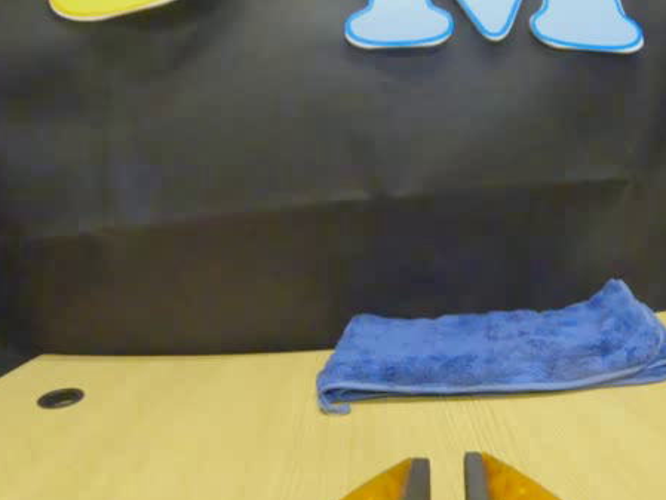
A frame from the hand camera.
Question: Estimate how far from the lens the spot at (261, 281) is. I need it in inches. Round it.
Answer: 21

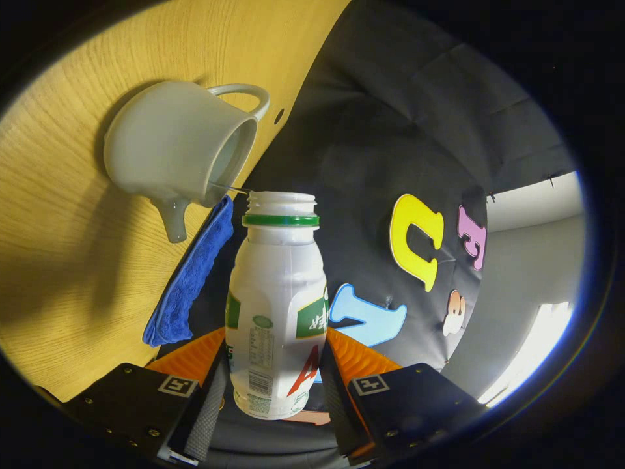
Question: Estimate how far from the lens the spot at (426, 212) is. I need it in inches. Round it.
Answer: 27

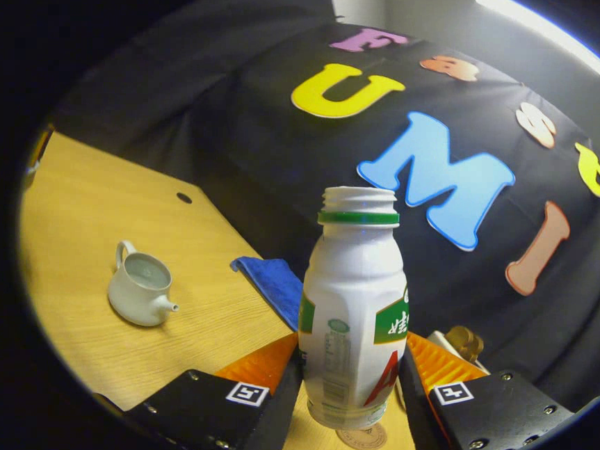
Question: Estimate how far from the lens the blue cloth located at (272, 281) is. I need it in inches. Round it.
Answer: 17

